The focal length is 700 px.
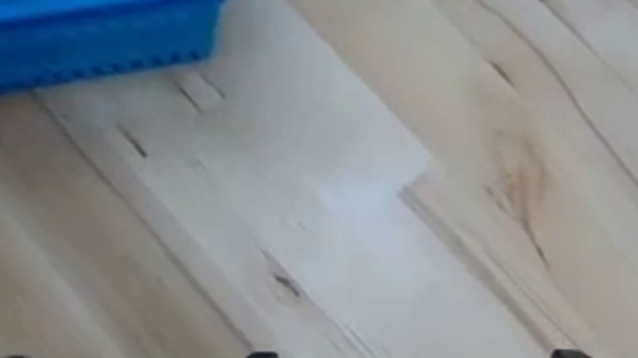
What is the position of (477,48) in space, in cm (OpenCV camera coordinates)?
(6.3, -5.1, 28.4)

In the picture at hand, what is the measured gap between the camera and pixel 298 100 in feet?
0.904

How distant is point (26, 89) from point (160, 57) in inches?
2.09

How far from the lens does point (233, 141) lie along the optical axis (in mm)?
270

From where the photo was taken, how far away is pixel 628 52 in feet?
0.931

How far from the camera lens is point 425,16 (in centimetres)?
28.8

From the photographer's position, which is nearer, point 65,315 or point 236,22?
point 65,315

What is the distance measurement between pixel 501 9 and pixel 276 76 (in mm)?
95

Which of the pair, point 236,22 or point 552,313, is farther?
point 236,22

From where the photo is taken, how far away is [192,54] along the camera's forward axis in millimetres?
273

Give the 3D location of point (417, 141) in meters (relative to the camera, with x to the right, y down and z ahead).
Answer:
(0.038, -0.014, 0.271)

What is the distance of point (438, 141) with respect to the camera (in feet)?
0.888

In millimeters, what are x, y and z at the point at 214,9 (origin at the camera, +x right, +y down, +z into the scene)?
(-32, -52, 229)

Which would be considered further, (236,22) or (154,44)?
(236,22)

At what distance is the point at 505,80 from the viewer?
279 mm

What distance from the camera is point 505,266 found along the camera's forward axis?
0.255 metres

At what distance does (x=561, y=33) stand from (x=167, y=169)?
0.165 metres

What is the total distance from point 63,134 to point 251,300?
0.095 meters

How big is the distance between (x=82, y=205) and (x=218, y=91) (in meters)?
0.066

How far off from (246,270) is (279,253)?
0.013 m

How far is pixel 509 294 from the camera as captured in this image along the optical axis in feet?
0.823
